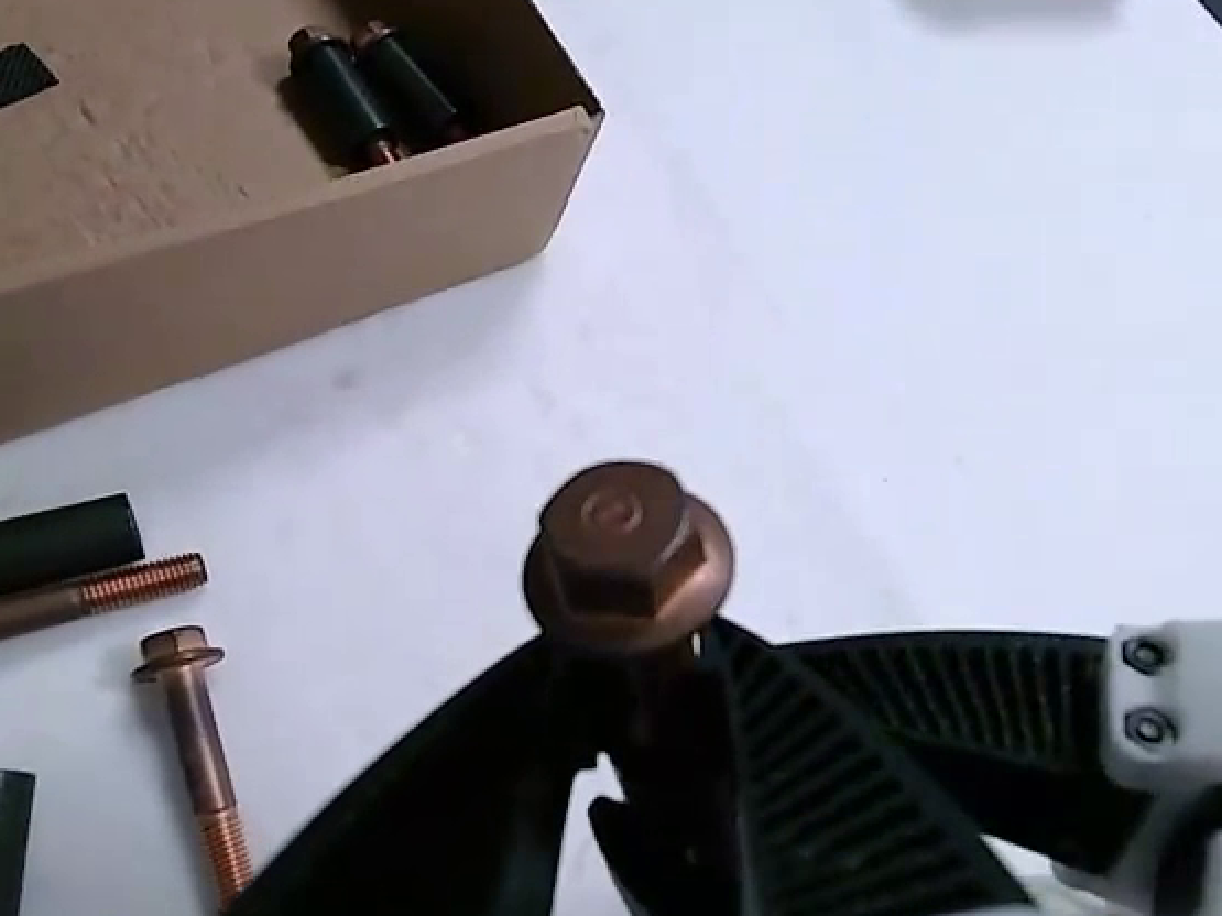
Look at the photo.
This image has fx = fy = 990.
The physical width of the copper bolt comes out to 2.3cm.
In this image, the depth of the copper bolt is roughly 10.1cm.
